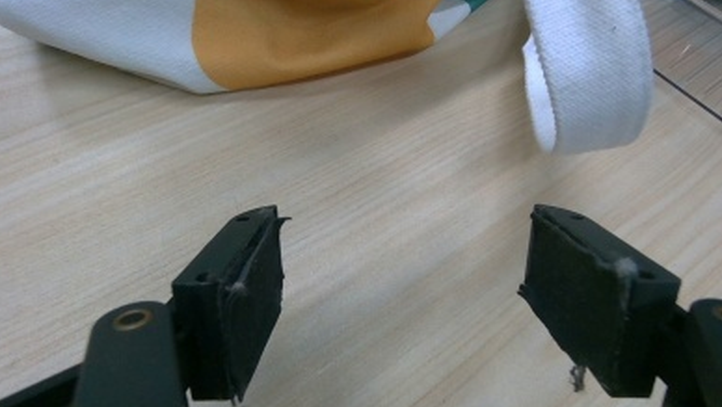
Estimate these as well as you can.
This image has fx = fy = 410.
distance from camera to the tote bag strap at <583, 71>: 9 centimetres.
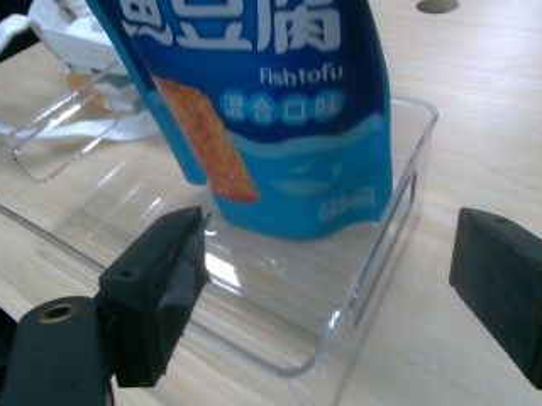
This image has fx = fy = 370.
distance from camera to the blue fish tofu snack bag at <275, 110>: 17 centimetres.
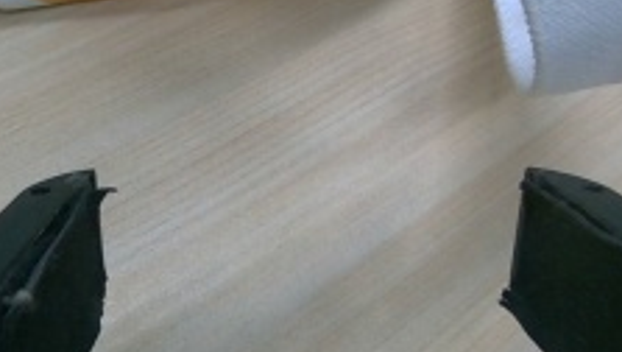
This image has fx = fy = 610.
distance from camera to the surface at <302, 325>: 13 centimetres.
